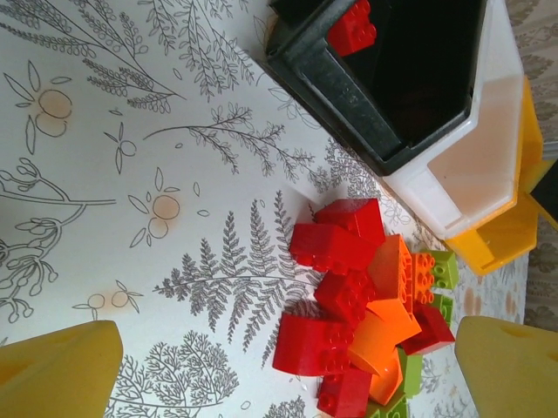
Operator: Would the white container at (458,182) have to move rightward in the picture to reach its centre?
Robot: no
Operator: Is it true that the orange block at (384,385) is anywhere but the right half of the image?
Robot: no
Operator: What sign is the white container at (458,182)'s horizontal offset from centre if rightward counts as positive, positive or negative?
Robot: positive
